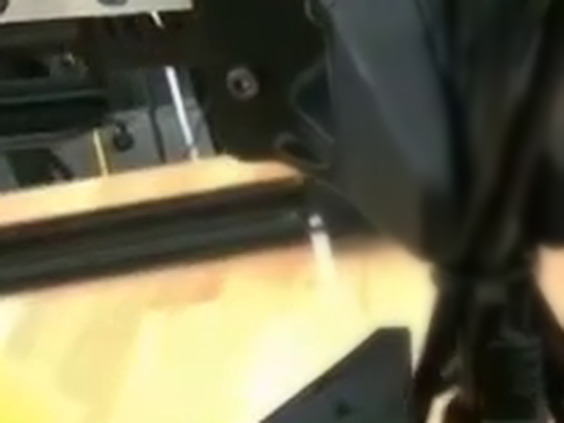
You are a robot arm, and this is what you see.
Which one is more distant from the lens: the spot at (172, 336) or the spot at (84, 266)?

The spot at (84, 266).

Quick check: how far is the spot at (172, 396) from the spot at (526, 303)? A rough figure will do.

17 inches.

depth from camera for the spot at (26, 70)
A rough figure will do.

7 inches.

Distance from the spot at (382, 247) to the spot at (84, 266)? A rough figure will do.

8 inches.

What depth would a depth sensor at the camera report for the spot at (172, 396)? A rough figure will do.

20 inches.

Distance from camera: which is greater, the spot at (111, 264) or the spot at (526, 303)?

The spot at (111, 264).

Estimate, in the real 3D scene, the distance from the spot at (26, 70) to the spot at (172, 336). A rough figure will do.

16 inches.

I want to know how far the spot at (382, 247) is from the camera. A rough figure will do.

24 inches.

